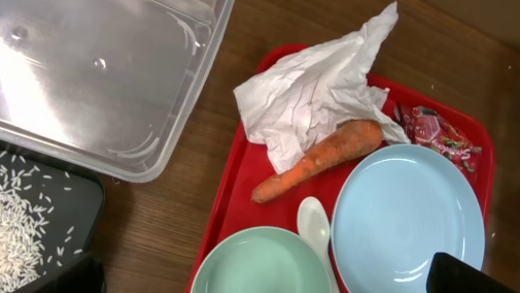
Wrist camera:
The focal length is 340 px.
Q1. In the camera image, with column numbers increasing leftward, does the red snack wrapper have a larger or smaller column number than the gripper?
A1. smaller

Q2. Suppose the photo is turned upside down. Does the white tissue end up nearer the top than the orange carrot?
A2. no

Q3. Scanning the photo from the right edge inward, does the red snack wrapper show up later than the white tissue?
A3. no

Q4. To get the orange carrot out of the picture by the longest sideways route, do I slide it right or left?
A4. left

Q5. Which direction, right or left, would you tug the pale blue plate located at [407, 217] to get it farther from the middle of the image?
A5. right

